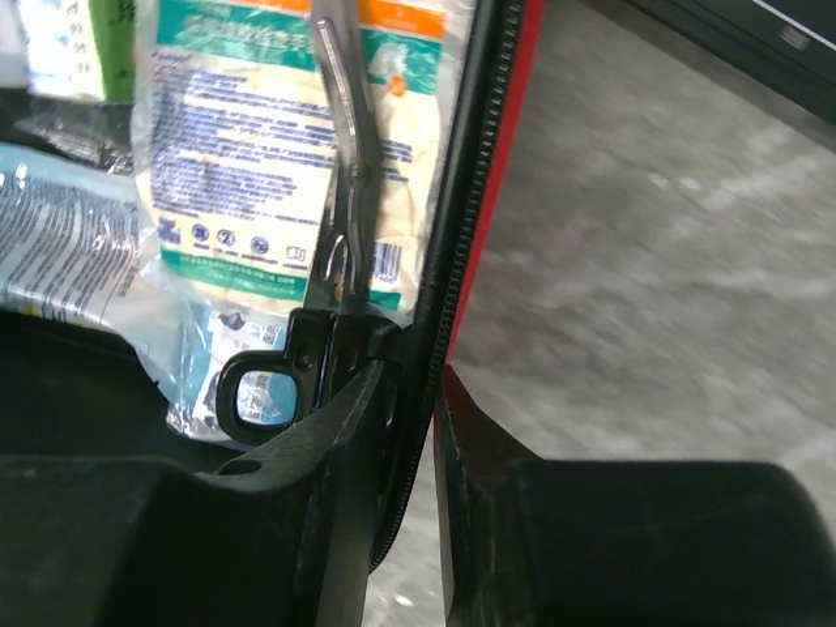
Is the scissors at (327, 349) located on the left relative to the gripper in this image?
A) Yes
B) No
A

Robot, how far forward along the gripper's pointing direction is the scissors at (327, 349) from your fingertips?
9 millimetres

